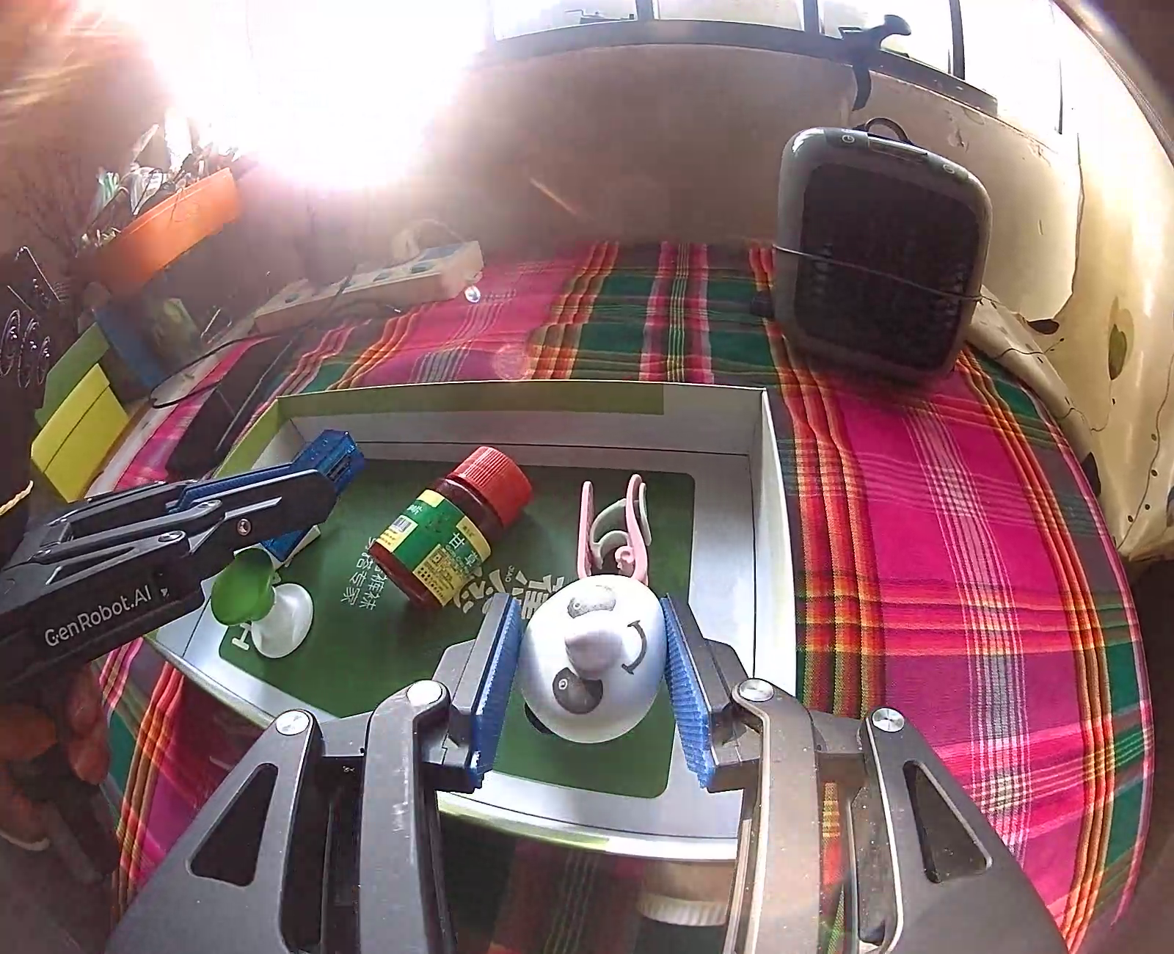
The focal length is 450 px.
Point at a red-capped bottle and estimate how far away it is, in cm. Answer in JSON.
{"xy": [430, 551], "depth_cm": 13.2}
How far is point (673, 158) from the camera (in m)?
0.30
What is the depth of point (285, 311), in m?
0.35
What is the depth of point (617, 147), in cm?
30.6
